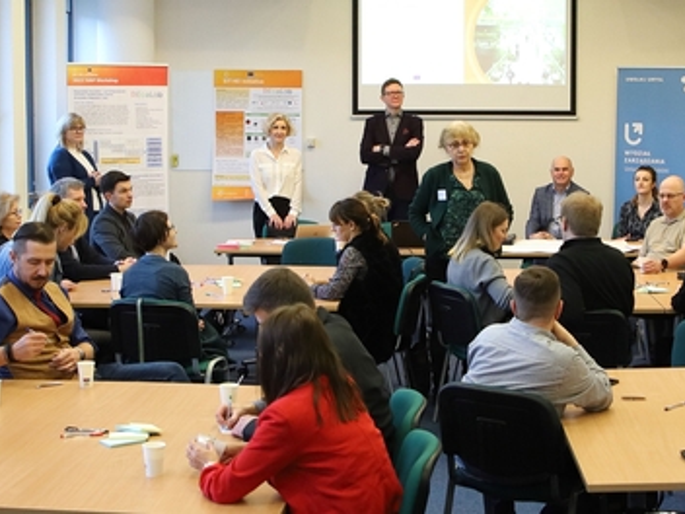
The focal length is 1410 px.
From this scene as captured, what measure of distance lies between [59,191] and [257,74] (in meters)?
4.56

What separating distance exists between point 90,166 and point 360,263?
387cm

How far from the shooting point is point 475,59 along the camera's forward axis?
12.6m

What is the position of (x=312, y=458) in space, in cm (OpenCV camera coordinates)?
(-8, 51, 354)

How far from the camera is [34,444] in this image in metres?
4.11

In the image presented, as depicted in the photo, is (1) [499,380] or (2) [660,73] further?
(2) [660,73]

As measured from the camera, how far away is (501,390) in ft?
14.3

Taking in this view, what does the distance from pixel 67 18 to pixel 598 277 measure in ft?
21.7

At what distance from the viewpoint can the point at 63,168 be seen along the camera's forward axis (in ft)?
32.7

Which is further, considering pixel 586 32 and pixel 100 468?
pixel 586 32

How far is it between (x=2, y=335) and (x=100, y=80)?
6184mm

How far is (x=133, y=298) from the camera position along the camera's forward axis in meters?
6.52

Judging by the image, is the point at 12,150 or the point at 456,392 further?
the point at 12,150

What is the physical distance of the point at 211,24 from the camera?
12815 mm

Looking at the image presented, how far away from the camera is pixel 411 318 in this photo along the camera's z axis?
7530 millimetres

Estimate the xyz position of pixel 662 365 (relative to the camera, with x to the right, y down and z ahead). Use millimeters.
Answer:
(1678, 566, 7308)

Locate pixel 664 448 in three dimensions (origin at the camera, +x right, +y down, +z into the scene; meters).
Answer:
(0.93, 0.56, 4.04)

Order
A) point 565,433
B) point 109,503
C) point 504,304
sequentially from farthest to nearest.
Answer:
1. point 504,304
2. point 565,433
3. point 109,503

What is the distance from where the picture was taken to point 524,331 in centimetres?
451

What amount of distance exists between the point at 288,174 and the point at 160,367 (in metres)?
5.74

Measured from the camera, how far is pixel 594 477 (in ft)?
12.3

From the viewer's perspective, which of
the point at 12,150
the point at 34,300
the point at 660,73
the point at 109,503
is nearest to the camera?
the point at 109,503

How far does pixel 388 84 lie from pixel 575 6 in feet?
7.96
